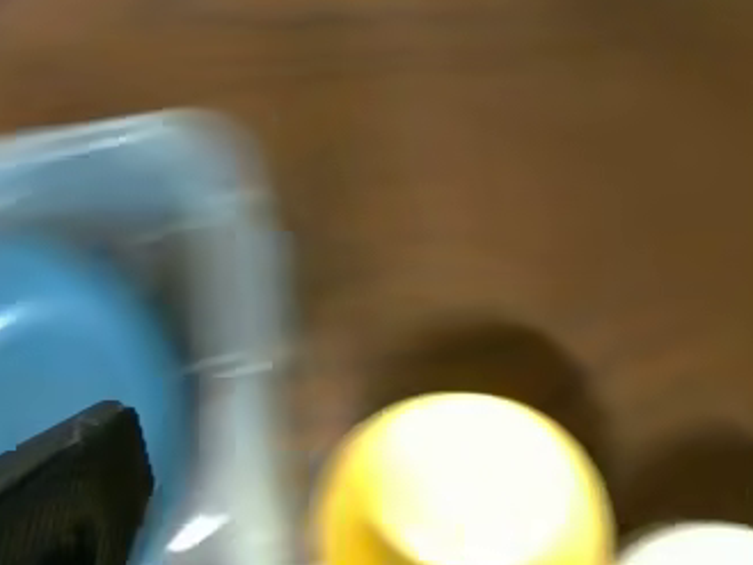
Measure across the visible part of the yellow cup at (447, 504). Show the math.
Real size ≈ 12.7 cm
Edge pixels: (316, 504), (607, 504)
Size in pixels = 607 - 316 = 291 px
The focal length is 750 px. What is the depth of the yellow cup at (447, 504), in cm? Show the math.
Depth = focal length * real size / size in pixels = 750 * 12.7 / 291 = 32.7 cm
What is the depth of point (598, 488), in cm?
35.3
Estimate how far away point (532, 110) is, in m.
0.38
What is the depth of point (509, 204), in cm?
37.4
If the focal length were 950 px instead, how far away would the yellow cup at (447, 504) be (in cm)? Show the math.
Depth = focal length * real size / size in pixels = 950 * 12.7 / 291 = 41.5 cm
